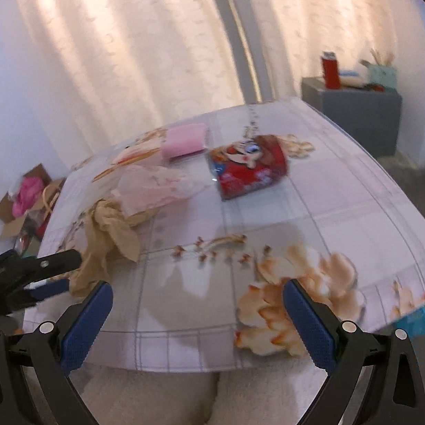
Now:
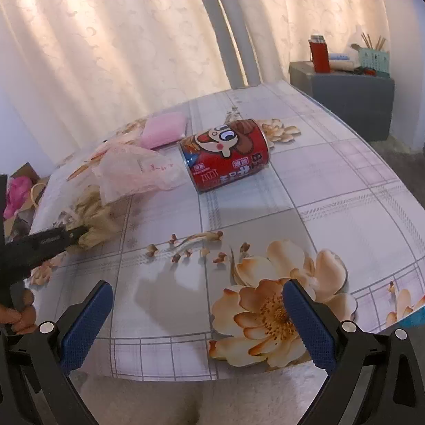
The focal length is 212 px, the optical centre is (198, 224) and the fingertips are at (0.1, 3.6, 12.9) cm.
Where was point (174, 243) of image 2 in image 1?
[200, 244]
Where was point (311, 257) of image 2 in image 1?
[324, 258]
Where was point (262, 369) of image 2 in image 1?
[283, 357]
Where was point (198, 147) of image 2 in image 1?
[225, 158]
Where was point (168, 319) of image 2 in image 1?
[194, 313]
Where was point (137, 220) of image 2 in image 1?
[163, 224]
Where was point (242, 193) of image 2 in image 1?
[263, 201]
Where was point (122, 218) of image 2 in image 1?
[146, 222]
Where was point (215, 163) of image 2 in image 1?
[240, 173]
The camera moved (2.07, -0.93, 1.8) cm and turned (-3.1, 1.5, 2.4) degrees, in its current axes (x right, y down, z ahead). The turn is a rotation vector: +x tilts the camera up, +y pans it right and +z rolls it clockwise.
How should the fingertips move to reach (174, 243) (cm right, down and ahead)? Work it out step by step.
Same point in image 1: (200, 244)
Lens distortion: small
Corrected for the turn = (200, 244) rotated by (3.1, -1.5, -2.4) degrees = (195, 232)
Disparity in x = 195 - 174 = 21 px
Pixels from centre = 195 - 198 = -3 px
Depth = (focal length * move right - pixels from centre * move ahead) / disparity = (212 * 2.07 - (-3) * 1.8) / 21 = (438.84 - (-5.4)) / 21 = 444.24 / 21 = 21.2 cm
Right of the camera = (x - centre x) * depth / focal length = (174 - 198) * 21.2 / 212 = -2.4 cm
Down from the camera = (y - centre y) * depth / focal length = (243 - 224) * 21.2 / 212 = 1.9 cm
From the fingertips = (right, down, depth) - fingertips = (-2.4, 1.9, 21.2) - (0.1, 3.6, 12.9) = (-2.5, -1.7, 8.3) cm
If I closed now, would that point be between the fingertips? no
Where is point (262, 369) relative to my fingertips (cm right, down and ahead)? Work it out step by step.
Same point in image 1: (283, 357)
Lens distortion: significant, but it mostly cancels in the depth
Corrected for the turn = (283, 357) rotated by (3.1, -1.5, -2.4) degrees = (279, 337)
Disparity in y = 337 - 369 = -32 px
Pixels from centre = 337 - 224 = 113 px
Depth = (focal length * move down - pixels from centre * move ahead) / disparity = (212 * (-0.93) - 113 * 1.8) / (-32) = (-197.16 - 203.4) / (-32) = -400.56 / (-32) = 12.5 cm
Right of the camera ≈ 4.8 cm
Down from the camera ≈ 10.8 cm
From the fingertips = (right, down, depth) - fingertips = (4.8, 10.8, 12.5) - (0.1, 3.6, 12.9) = (4.7, 7.2, -0.4) cm
If I closed now, would that point be between the fingertips? no
